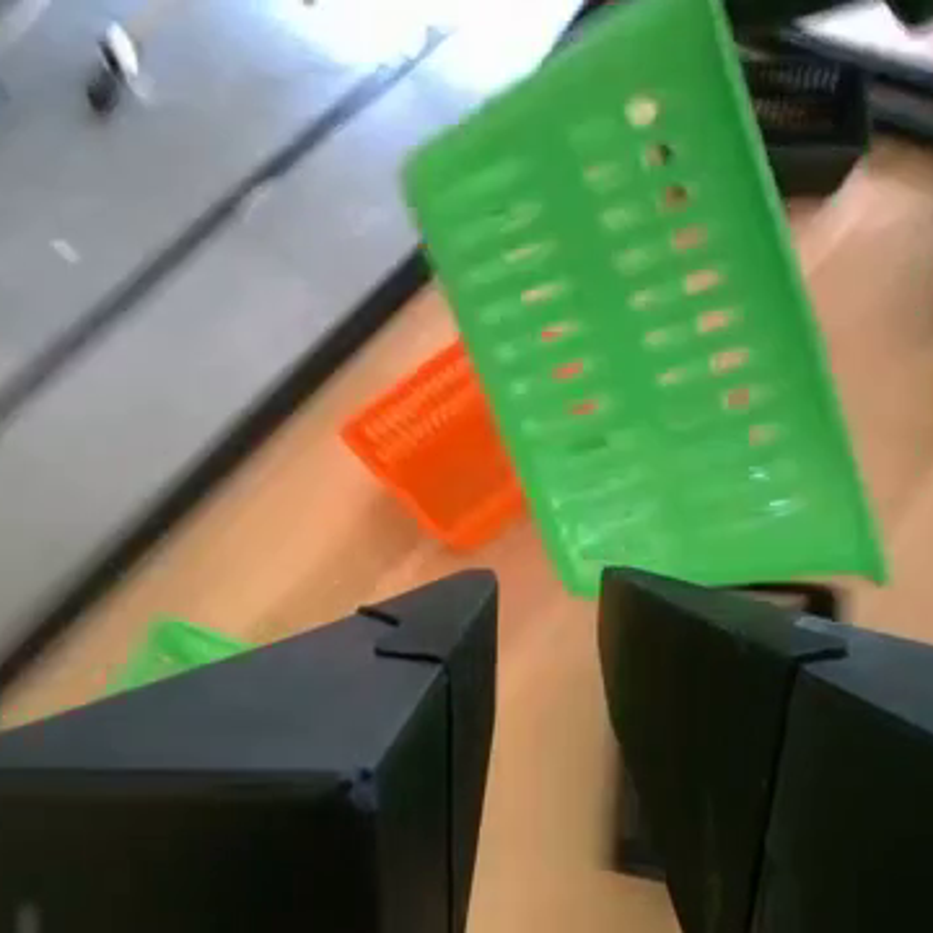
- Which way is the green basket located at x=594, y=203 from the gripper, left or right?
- Right
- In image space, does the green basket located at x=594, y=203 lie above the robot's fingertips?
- Yes
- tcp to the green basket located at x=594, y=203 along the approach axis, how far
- About 56 mm
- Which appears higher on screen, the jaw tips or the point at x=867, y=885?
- The jaw tips
